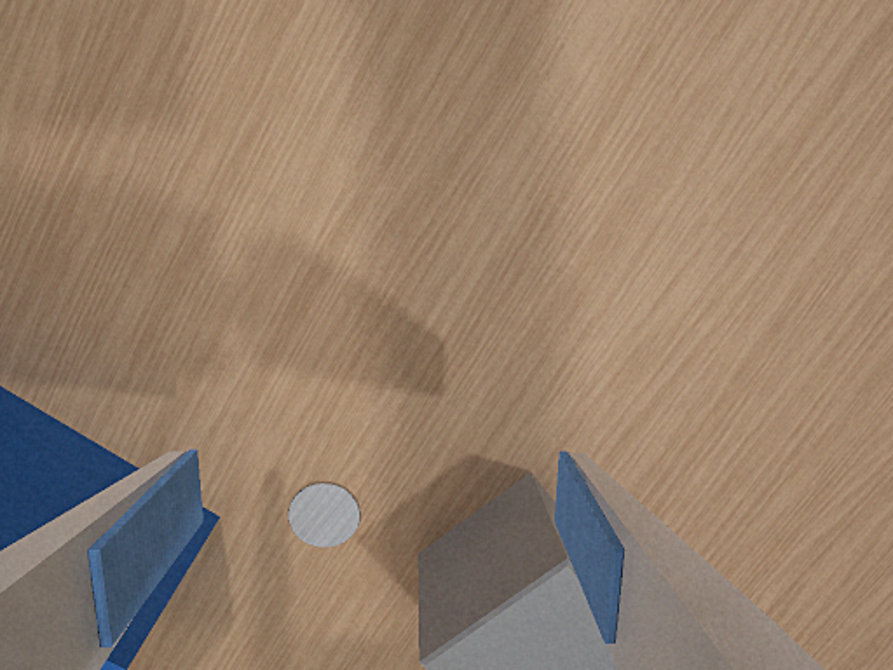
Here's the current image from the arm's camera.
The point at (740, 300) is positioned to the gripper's right.
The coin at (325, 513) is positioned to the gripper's left.
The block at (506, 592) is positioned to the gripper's right.
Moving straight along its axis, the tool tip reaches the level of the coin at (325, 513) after 6 centimeters.
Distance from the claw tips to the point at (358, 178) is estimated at 9 centimeters.
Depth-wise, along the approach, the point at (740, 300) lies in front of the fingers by 6 centimeters.
